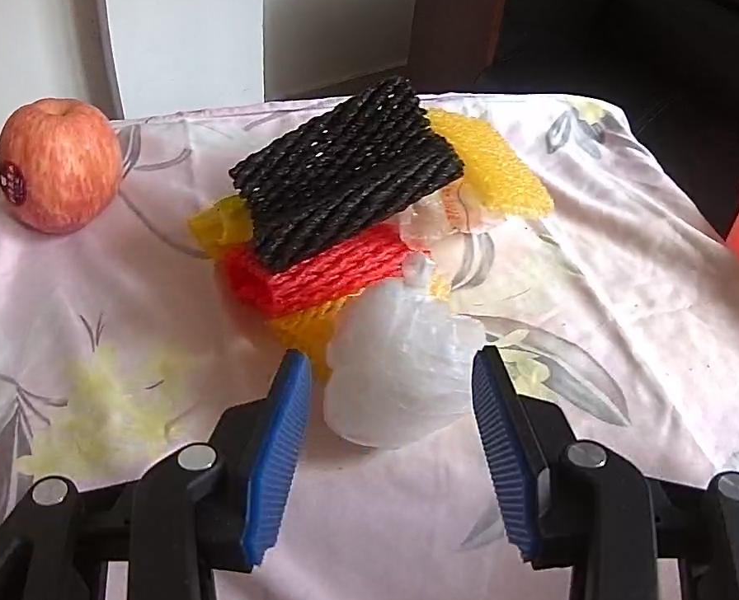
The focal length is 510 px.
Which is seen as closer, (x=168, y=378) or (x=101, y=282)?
(x=168, y=378)

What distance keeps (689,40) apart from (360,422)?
1104mm

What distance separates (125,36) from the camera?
639mm

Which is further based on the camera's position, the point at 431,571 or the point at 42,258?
the point at 42,258

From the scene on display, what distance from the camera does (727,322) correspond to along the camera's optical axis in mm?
262

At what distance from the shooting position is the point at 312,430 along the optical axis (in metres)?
0.212

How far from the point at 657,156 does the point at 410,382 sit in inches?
25.35

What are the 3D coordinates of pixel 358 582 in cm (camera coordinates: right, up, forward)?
(-0.5, -10.6, 16.9)

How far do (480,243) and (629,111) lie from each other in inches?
23.69

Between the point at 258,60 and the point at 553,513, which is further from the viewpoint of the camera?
the point at 258,60

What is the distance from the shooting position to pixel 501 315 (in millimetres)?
263

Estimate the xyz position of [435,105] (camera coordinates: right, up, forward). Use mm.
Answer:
(51, 148, 368)

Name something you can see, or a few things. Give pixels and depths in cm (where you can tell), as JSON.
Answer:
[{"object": "black foam net", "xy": [344, 171]}, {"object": "red net", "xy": [314, 273]}, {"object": "white knotted plastic bag", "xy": [398, 374], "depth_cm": 17.9}, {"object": "wooden cabinet", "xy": [465, 4], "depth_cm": 73.0}, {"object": "cloth-covered table", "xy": [604, 251], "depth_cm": 30.2}, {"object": "red apple", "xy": [59, 165], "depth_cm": 23.4}]

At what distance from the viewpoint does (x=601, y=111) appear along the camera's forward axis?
0.391 metres

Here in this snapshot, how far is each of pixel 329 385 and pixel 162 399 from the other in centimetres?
8.2

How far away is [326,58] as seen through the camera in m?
1.200

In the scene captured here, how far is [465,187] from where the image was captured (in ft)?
0.785

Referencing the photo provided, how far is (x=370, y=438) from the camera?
190mm
